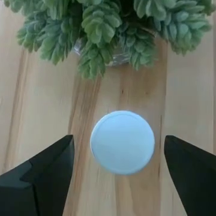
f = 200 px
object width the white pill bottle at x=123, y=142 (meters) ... 0.037
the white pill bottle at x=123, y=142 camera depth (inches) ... 4.3
